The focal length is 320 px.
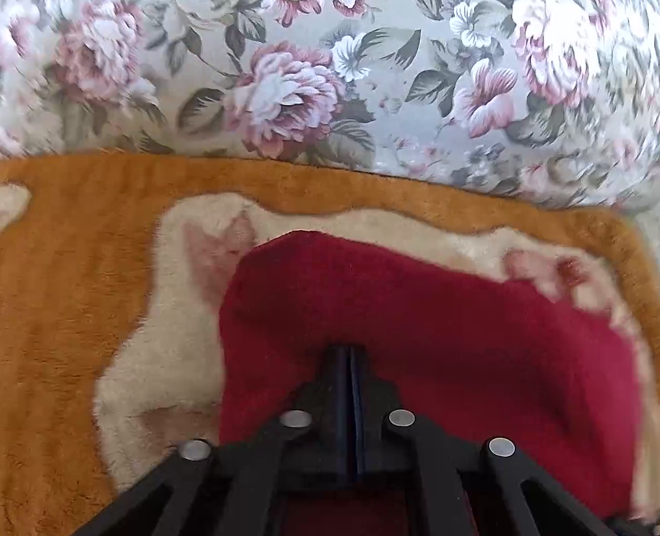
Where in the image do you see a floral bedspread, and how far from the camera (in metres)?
(346, 66), 0.192 metres

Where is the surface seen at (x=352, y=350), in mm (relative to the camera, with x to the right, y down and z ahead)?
(7, 26, 101)

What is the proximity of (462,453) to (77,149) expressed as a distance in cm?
30.7

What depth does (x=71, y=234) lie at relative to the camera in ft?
0.508

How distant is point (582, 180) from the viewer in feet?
0.830

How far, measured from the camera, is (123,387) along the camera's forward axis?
114 mm

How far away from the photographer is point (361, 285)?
112 mm

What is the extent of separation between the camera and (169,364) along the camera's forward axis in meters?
0.126

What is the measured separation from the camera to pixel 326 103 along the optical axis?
0.676 feet

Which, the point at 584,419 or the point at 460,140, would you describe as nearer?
the point at 584,419

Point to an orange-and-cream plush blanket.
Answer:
[30,330]

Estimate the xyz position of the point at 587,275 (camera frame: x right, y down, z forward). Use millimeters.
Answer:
(223, 4, 215)

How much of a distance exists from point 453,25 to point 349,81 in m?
0.094

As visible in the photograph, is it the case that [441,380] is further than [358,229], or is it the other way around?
[358,229]

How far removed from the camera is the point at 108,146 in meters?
0.199

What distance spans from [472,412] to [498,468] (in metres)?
0.045

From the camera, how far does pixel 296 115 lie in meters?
0.211

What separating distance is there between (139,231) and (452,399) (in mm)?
183

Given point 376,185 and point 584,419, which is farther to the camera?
point 376,185
